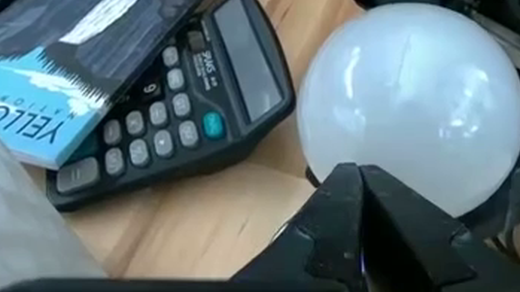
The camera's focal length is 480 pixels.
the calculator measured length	12.6 cm.
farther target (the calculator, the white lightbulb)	The calculator.
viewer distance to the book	29.6 cm.
